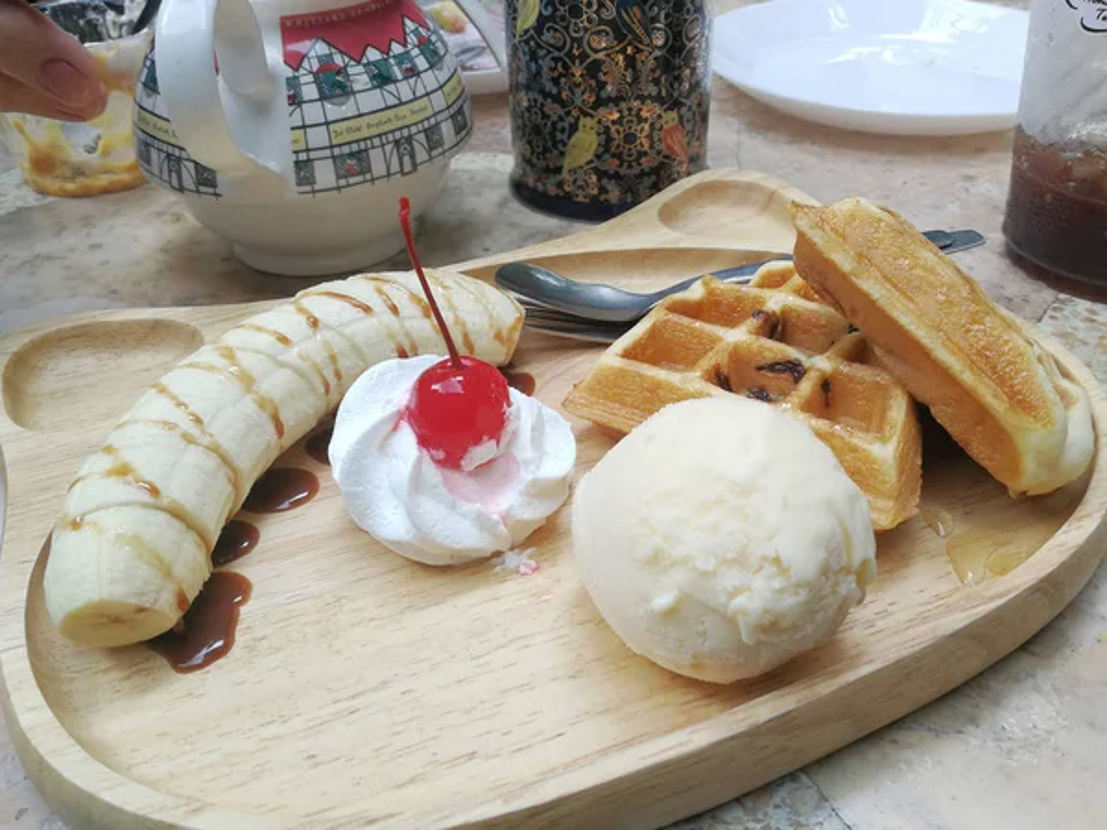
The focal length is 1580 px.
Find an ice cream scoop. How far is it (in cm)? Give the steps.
Pixel: (724, 537)
Opposite edges: (572, 515), (875, 563)
Size in the image = √((875 − 572)² + (563 − 515)²) = 307 px
Physical size ≈ 6.1 cm
Depth = focal length × physical size / size in the image = 1580 × 6.1 / 307 = 31.4 cm
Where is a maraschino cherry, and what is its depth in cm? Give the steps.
Pixel: (452, 390)
Opposite edges: (404, 198), (460, 467)
Size in the image = √((460 − 404)² + (467 − 198)²) = 275 px
Physical size ≈ 6.2 cm
Depth = focal length × physical size / size in the image = 1580 × 6.2 / 275 = 35.6 cm
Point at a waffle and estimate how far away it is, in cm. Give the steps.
Pixel: (768, 371)
Opposite edges: (631, 331), (916, 426)
Size in the image = √((916 − 631)² + (426 − 331)²) = 300 px
Physical size ≈ 7.3 cm
Depth = focal length × physical size / size in the image = 1580 × 7.3 / 300 = 38.4 cm
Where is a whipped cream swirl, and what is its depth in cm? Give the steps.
Pixel: (438, 491)
Opposite edges: (331, 449), (565, 498)
Size in the image = √((565 − 331)² + (498 − 449)²) = 239 px
Physical size ≈ 5.4 cm
Depth = focal length × physical size / size in the image = 1580 × 5.4 / 239 = 35.7 cm
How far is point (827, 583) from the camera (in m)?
0.308
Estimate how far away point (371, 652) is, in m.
0.333
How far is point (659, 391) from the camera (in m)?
0.376
